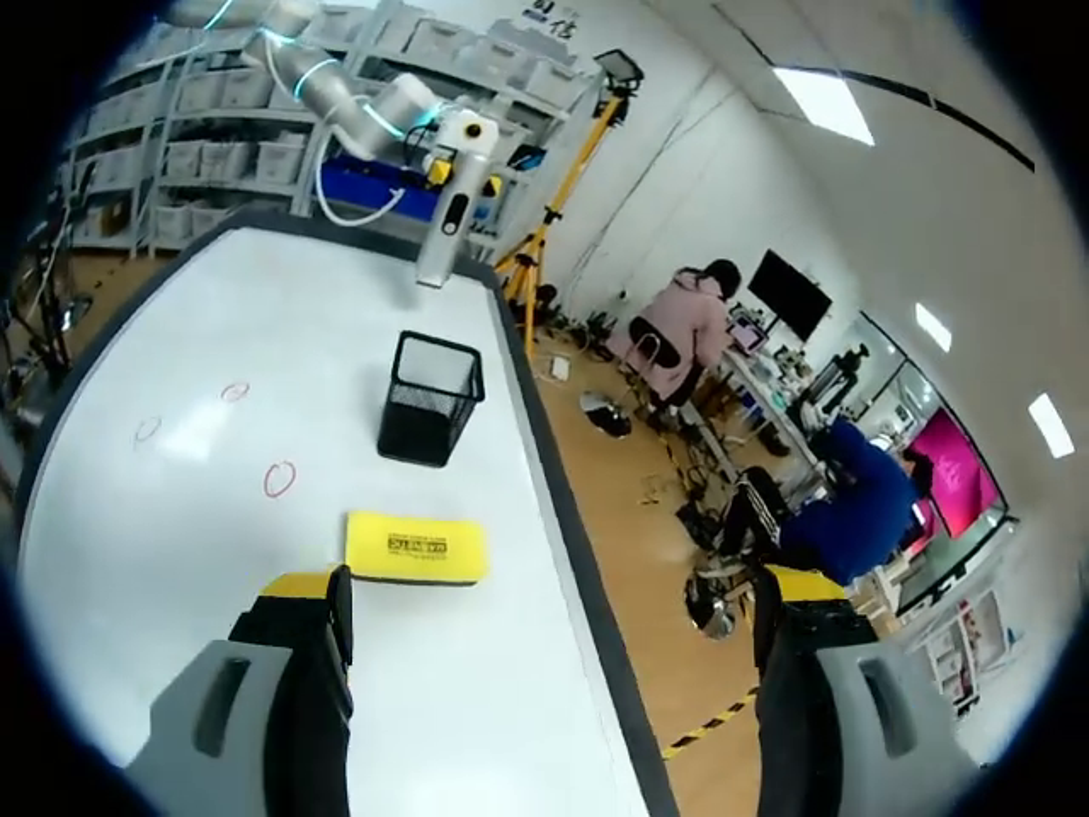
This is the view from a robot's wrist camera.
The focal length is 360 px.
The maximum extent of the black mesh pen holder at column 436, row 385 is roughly five inches.
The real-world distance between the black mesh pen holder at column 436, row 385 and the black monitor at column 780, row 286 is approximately ninety-eight inches.
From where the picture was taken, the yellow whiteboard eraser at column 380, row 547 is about nine inches away.
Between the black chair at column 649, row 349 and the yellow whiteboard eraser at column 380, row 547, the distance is sixty-four inches.
